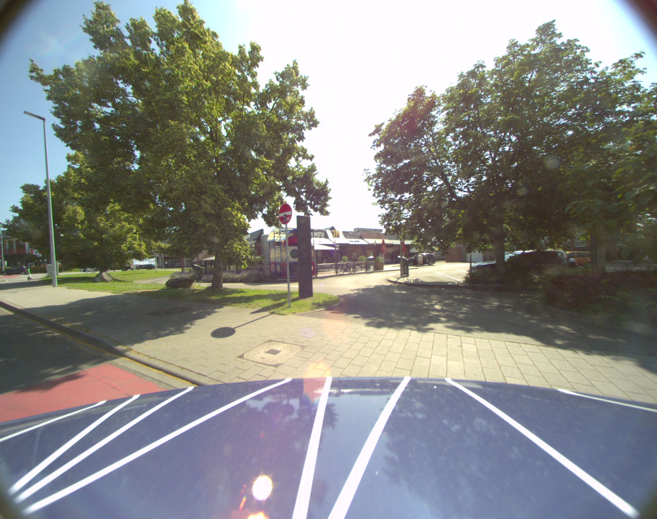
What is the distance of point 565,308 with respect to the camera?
5.32m

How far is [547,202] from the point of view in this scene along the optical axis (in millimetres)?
8375

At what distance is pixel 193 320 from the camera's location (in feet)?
19.2

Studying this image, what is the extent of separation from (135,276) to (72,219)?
526 inches

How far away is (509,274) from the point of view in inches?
425

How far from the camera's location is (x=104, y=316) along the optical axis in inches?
262

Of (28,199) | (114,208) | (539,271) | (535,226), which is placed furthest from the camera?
(28,199)

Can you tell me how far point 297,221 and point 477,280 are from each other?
9.53 metres

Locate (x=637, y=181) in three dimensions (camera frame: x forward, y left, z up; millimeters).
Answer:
(4564, -6084, 1588)

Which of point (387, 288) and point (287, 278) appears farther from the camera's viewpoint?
point (287, 278)

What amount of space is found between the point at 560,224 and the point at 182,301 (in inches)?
518

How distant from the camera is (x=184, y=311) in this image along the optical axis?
6.92 m

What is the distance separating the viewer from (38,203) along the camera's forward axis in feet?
59.6

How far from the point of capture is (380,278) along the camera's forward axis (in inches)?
663

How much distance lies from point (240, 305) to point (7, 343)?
4805 millimetres

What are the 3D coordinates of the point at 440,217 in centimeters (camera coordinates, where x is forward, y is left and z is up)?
(1084, -518, 208)

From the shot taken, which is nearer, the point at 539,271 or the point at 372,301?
the point at 372,301

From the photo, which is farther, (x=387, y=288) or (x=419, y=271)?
(x=419, y=271)

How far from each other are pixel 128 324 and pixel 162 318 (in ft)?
2.29

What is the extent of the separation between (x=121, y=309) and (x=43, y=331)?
1704 mm

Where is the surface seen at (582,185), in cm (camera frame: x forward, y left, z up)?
(556, -609, 183)

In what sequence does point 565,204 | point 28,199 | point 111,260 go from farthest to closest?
point 111,260
point 28,199
point 565,204

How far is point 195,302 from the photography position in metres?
7.96
